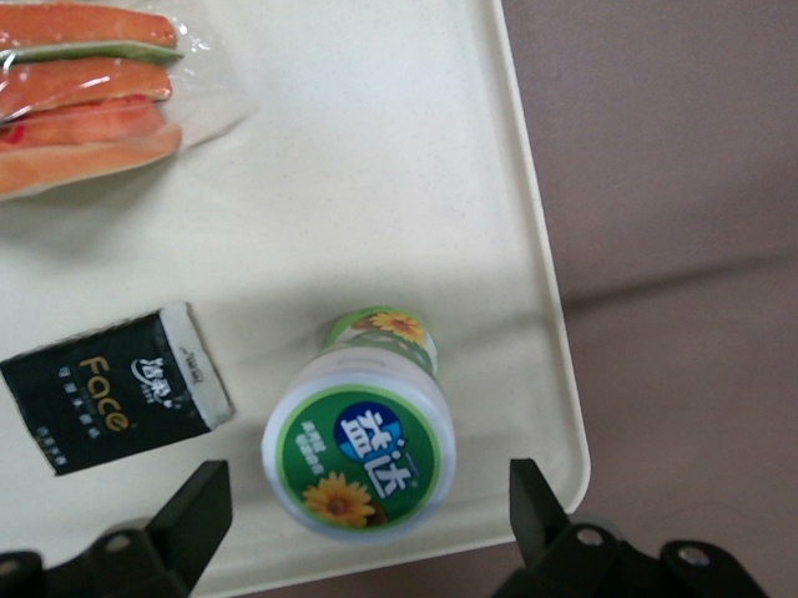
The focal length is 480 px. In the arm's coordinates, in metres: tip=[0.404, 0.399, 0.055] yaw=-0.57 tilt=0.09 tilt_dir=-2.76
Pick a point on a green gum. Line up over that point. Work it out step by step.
Green gum: pixel (359, 451)
Going straight down, the gripper lands at: (374, 464)
Error right in the image ~ -0.001 m
Error up in the image ~ 0.016 m
Image right, in the arm's axes = (cos(yaw), sin(yaw)) = (cos(-0.57), sin(-0.57)) = (0.842, -0.540)
Image up, in the arm's axes = (-sin(yaw), cos(yaw)) = (0.540, 0.842)
Move = error right * image right + error up * image up = -0.001 * (0.842, -0.540) + 0.016 * (0.540, 0.842) = (0.008, 0.014) m
New position = tip + move = (0.404, 0.399) + (0.008, 0.014) = (0.412, 0.413) m
Distance to move = sqrt(0.008**2 + 0.014**2) = 0.016 m
Lined up already (within 0.02 m)? 0.016 < 0.02, so yes
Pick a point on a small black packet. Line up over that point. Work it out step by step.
Small black packet: pixel (115, 404)
Going straight down, the gripper lands at: (374, 464)
Error right in the image ~ -0.106 m
Error up in the image ~ 0.007 m
Image right, in the arm's axes = (cos(yaw), sin(yaw)) = (cos(-0.57), sin(-0.57)) = (0.842, -0.540)
Image up, in the arm's axes = (-sin(yaw), cos(yaw)) = (0.540, 0.842)
Move = error right * image right + error up * image up = -0.106 * (0.842, -0.540) + 0.007 * (0.540, 0.842) = (-0.085, 0.063) m
New position = tip + move = (0.404, 0.399) + (-0.085, 0.063) = (0.319, 0.462) m
Distance to move = sqrt((-0.085)**2 + 0.063**2) = 0.106 m
Lined up already (within 0.02 m)? 0.106 >= 0.02, so no
